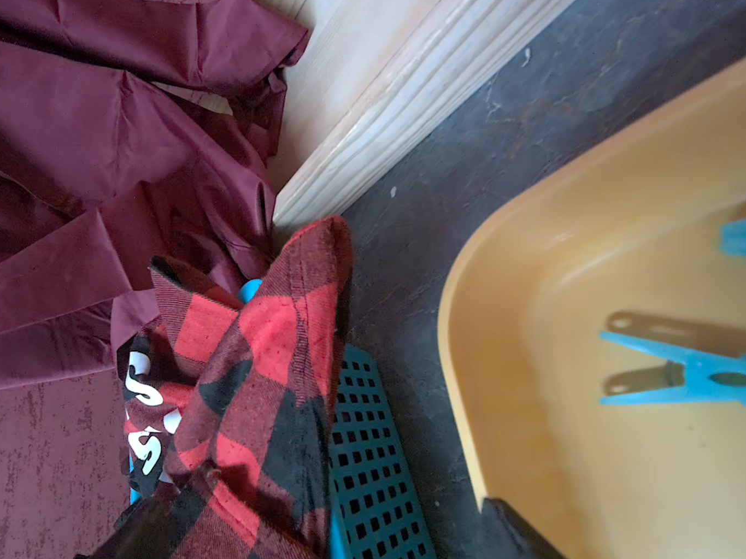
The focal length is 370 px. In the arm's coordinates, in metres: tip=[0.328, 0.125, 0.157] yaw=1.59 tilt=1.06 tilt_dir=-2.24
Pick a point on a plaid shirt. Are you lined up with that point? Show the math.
Plaid shirt: at (233, 379)
Where the gripper would land if it went straight down: (500, 469)
Offset right in the picture ≈ -0.099 m
Offset up in the picture ≈ 0.031 m
Picture right, in the arm's axes = (cos(yaw), sin(yaw)) = (cos(1.59), sin(1.59)) = (-0.019, 1.000)
Picture up, in the arm's axes = (-sin(yaw), cos(yaw)) = (-1.000, -0.019)
Move = offset right × picture right + offset up × picture up = -0.099 × (-0.019, 1.000) + 0.031 × (-1.000, -0.019) = (-0.029, -0.100) m
Target = tip + move = (0.328, 0.125) + (-0.029, -0.100) = (0.299, 0.025) m
Length of the move = √((-0.029)² + (-0.100)²) = 0.104 m
Lined up (within 0.02 m)? 0.104 ≥ 0.02, so no
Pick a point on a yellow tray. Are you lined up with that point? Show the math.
Yellow tray: at (692, 502)
Where the gripper would land if it went straight down: (500, 469)
Offset right in the picture ≈ 0.046 m
Offset up in the picture ≈ -0.010 m
Picture right, in the arm's axes = (cos(yaw), sin(yaw)) = (cos(1.59), sin(1.59)) = (-0.019, 1.000)
Picture up, in the arm's axes = (-sin(yaw), cos(yaw)) = (-1.000, -0.019)
Move = offset right × picture right + offset up × picture up = 0.046 × (-0.019, 1.000) + (-0.010) × (-1.000, -0.019) = (0.009, 0.046) m
Target = tip + move = (0.328, 0.125) + (0.009, 0.046) = (0.337, 0.171) m
Length of the move = √(0.009² + 0.046²) = 0.047 m
Lined up (within 0.02 m)? 0.047 ≥ 0.02, so no
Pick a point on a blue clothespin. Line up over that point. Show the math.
Blue clothespin: at (721, 379)
Where the gripper would land if it went straight down: (500, 469)
Offset right in the picture ≈ 0.058 m
Offset up in the picture ≈ 0.035 m
Picture right, in the arm's axes = (cos(yaw), sin(yaw)) = (cos(1.59), sin(1.59)) = (-0.019, 1.000)
Picture up, in the arm's axes = (-sin(yaw), cos(yaw)) = (-1.000, -0.019)
Move = offset right × picture right + offset up × picture up = 0.058 × (-0.019, 1.000) + 0.035 × (-1.000, -0.019) = (-0.036, 0.057) m
Target = tip + move = (0.328, 0.125) + (-0.036, 0.057) = (0.292, 0.182) m
Length of the move = √((-0.036)² + 0.057²) = 0.067 m
Lined up to begin with (within 0.02 m)? 0.067 ≥ 0.02, so no
